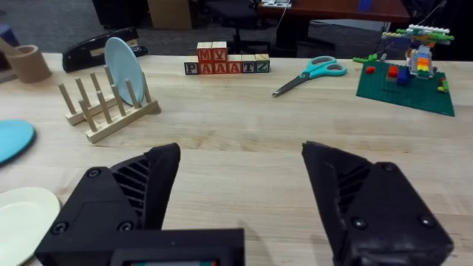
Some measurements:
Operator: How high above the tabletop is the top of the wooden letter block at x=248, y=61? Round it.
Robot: It reaches 3 cm.
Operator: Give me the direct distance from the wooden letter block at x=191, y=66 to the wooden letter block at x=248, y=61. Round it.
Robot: Straight line: 12 cm.
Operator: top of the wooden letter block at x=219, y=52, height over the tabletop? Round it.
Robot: It reaches 6 cm.
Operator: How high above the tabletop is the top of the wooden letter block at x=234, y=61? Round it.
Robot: Its top is 3 cm up.
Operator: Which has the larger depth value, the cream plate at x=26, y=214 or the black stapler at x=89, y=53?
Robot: The black stapler is the farther one.
